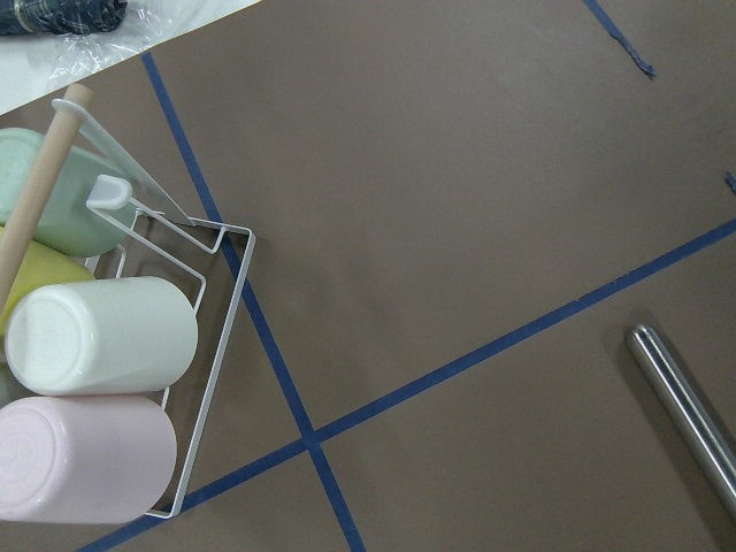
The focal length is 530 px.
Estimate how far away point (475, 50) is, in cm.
48.8
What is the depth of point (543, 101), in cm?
46.9
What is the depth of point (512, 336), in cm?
41.4
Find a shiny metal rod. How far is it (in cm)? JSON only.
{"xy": [706, 442], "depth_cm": 37.3}
